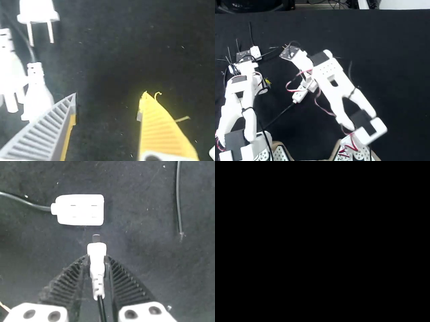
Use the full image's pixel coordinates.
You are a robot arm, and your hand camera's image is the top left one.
Q: Q: distance between point column 128, row 130 and the loose white plug at column 37, row 2?
A: about 110 millimetres
Q: Q: distance between point column 112, row 130 and point column 118, row 70?
A: about 47 millimetres
Q: Q: distance between point column 168, row 122 and point column 69, row 53?
A: about 78 millimetres
Q: Q: distance between point column 11, row 87 and point column 80, row 13?
A: about 65 millimetres
Q: Point column 69, row 53 and point column 11, row 87: which one is nearer to the camera?
A: point column 11, row 87
Q: How far is the loose white plug at column 37, row 2 from me, looking through this camera?
A: about 113 millimetres
Q: What's the z-distance of point column 118, row 70 from the camera?
A: about 141 millimetres
Q: Checking: how far is point column 80, row 13 from my camera right now?
A: about 130 millimetres
